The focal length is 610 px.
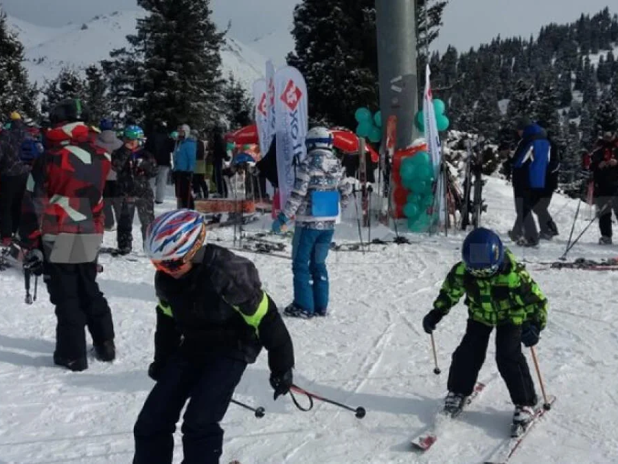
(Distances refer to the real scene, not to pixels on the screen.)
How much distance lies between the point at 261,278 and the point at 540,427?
5.05 metres

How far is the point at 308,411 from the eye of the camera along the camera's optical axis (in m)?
4.34

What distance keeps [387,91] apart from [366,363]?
8.74m

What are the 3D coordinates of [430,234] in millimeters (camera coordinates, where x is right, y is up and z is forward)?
(2283, -51, 11432)

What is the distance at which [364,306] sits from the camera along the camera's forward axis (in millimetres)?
7100

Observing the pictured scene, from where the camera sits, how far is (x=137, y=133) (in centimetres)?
910

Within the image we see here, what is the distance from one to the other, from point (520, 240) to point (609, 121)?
134 feet

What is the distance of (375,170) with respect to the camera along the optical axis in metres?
17.1

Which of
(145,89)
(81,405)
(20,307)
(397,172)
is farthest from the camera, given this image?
(145,89)

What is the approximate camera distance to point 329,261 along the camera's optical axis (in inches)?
372

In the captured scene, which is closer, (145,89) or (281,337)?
(281,337)

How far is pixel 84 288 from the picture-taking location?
515cm

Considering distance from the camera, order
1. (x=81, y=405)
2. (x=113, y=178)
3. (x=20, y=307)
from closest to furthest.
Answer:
(x=81, y=405)
(x=20, y=307)
(x=113, y=178)

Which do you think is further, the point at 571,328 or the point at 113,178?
the point at 113,178

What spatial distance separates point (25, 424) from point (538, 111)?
181ft

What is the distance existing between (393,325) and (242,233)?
5339 millimetres

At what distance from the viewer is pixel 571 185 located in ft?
113

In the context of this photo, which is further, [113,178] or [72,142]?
[113,178]

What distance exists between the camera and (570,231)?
12.3m

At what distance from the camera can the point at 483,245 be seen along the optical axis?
3.67 m

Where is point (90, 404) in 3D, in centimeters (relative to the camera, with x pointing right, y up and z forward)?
(-159, -126, 456)

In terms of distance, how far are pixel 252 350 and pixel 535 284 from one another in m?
1.90

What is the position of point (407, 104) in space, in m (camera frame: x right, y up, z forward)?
(2.06, 2.67, 12.70)
